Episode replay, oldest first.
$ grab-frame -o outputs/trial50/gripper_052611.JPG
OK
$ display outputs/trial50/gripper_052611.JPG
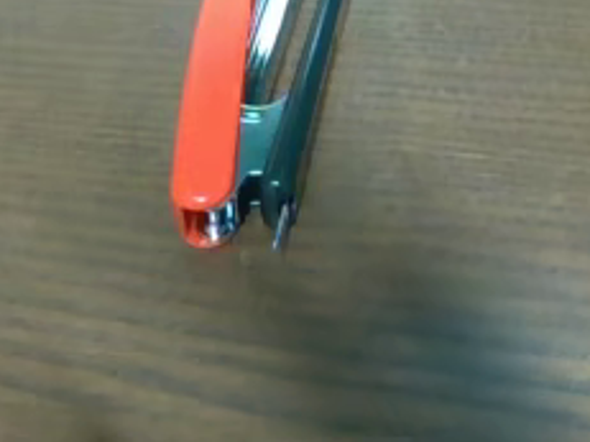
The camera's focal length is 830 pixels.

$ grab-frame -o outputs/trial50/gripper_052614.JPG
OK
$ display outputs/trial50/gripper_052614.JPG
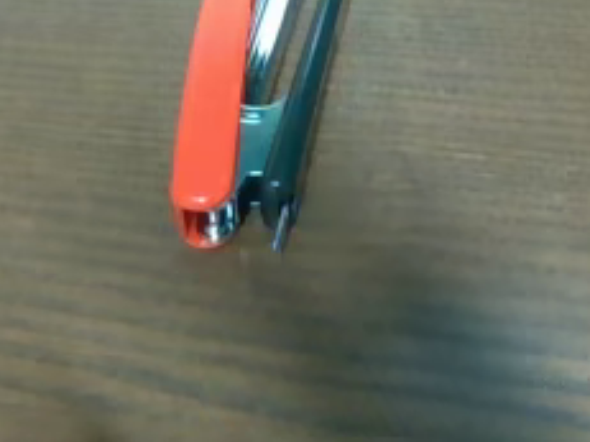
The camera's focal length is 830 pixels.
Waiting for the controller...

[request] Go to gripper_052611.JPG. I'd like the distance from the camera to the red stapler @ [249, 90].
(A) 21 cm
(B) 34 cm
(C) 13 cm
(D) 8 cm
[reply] A
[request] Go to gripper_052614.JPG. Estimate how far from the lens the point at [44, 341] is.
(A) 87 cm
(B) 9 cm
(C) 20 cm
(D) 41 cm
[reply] C
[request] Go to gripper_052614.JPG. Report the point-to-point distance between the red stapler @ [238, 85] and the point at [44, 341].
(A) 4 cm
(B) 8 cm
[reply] B
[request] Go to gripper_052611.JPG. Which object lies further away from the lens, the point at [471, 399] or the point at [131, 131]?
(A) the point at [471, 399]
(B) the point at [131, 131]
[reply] B
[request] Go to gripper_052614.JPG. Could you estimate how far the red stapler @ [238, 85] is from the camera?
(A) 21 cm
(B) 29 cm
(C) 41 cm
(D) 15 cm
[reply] A
